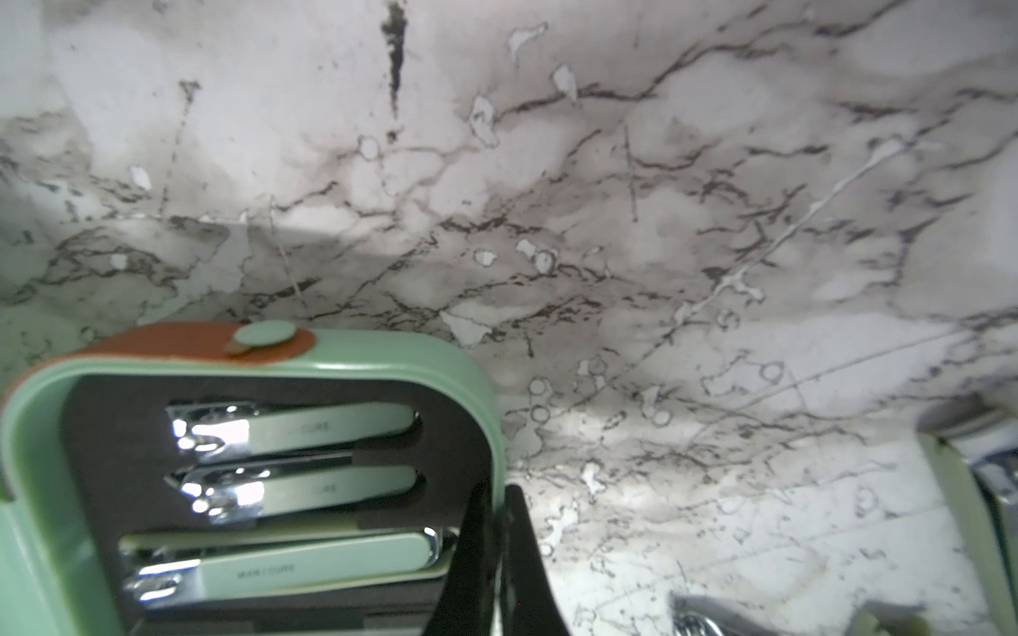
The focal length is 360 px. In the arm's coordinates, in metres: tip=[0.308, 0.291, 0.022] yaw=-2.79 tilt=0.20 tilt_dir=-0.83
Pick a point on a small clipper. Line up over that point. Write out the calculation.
Small clipper: at (224, 431)
Spot straight below the gripper: (502, 475)
Offset right in the image ≈ -0.060 m
Offset up in the image ≈ 0.029 m
Image right, in the arm's axes = (cos(yaw), sin(yaw)) = (cos(-2.79), sin(-2.79)) = (-0.939, -0.344)
Image up, in the arm's axes = (-sin(yaw), cos(yaw)) = (0.344, -0.939)
Move = offset right * image right + offset up * image up = -0.060 * (-0.939, -0.344) + 0.029 * (0.344, -0.939) = (0.066, -0.007) m
Goal = tip + move = (0.308, 0.291) + (0.066, -0.007) = (0.374, 0.284) m
Length of the move = sqrt(0.066^2 + (-0.007)^2) = 0.066 m
Lined up before the move (within 0.02 m)? 0.066 >= 0.02, so no
